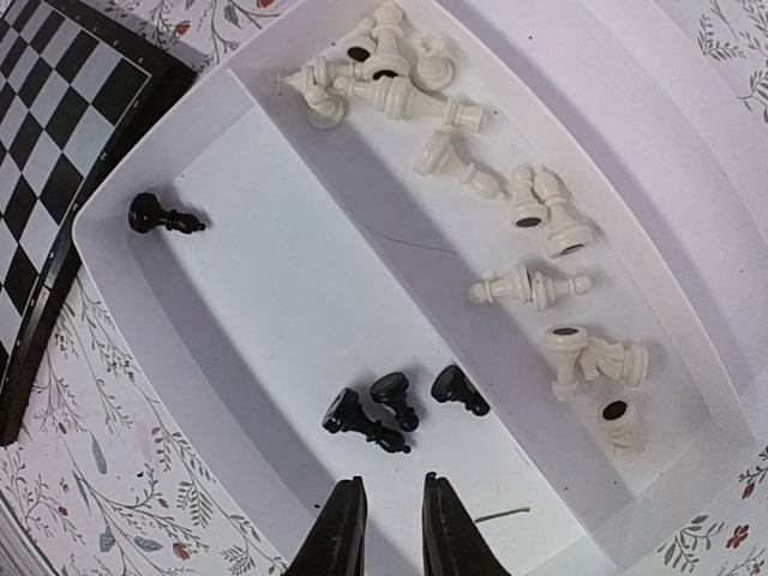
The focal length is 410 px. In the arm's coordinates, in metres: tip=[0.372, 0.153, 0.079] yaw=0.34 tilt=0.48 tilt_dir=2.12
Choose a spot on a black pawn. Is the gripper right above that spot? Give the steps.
Black pawn: at (390, 389)
Where the gripper would land: (408, 421)
Offset right in the picture ≈ -0.005 m
Offset up in the picture ≈ 0.015 m
Picture right, in the arm's axes = (cos(yaw), sin(yaw)) = (cos(0.34), sin(0.34)) = (0.943, 0.333)
Picture up, in the arm's axes = (-sin(yaw), cos(yaw)) = (-0.333, 0.943)
Move = offset right × picture right + offset up × picture up = -0.005 × (0.943, 0.333) + 0.015 × (-0.333, 0.943) = (-0.010, 0.012) m
New position = tip + move = (0.372, 0.153) + (-0.010, 0.012) = (0.362, 0.165) m
Distance to move = √((-0.010)² + 0.012²) = 0.016 m
Lined up (within 0.02 m)? 0.016 < 0.02, so yes
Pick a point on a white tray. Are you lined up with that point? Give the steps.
White tray: at (249, 318)
Where the gripper would land: (408, 421)
Offset right in the picture ≈ -0.068 m
Offset up in the picture ≈ 0.041 m
Picture right, in the arm's axes = (cos(yaw), sin(yaw)) = (cos(0.34), sin(0.34)) = (0.943, 0.333)
Picture up, in the arm's axes = (-sin(yaw), cos(yaw)) = (-0.333, 0.943)
Move = offset right × picture right + offset up × picture up = -0.068 × (0.943, 0.333) + 0.041 × (-0.333, 0.943) = (-0.078, 0.016) m
New position = tip + move = (0.372, 0.153) + (-0.078, 0.016) = (0.294, 0.169) m
Distance to move = √((-0.078)² + 0.016²) = 0.080 m
Lined up (within 0.02 m)? 0.080 ≥ 0.02, so no
